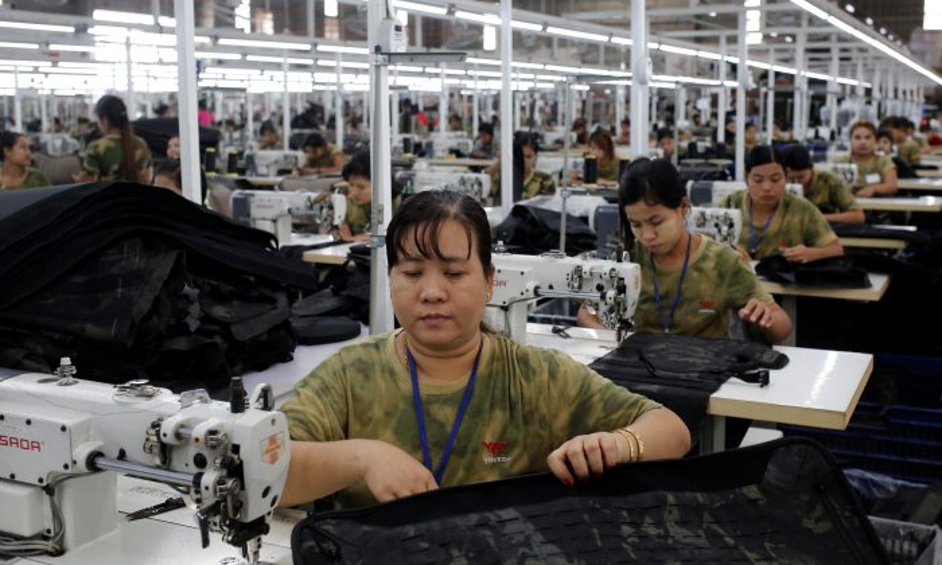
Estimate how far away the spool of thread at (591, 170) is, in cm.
539.8
